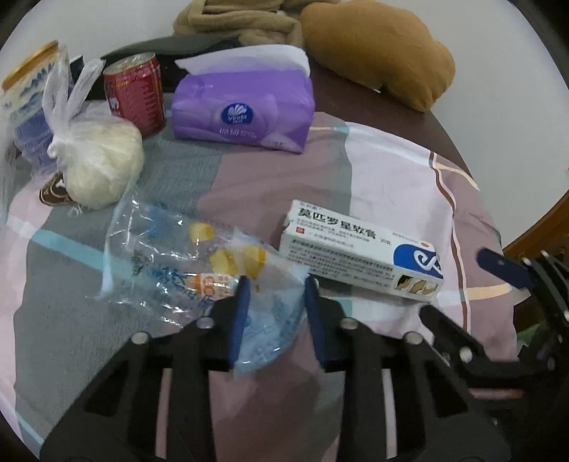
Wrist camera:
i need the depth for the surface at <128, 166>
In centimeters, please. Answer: 14.2 centimeters
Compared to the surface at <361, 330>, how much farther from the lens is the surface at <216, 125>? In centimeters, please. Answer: 10.5 centimeters
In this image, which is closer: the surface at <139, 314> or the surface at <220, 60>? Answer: The surface at <139, 314>
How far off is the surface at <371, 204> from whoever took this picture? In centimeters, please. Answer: 18.8 centimeters
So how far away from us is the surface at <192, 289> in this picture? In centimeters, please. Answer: 11.8 centimeters
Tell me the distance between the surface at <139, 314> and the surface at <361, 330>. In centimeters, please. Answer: 12.9 centimeters
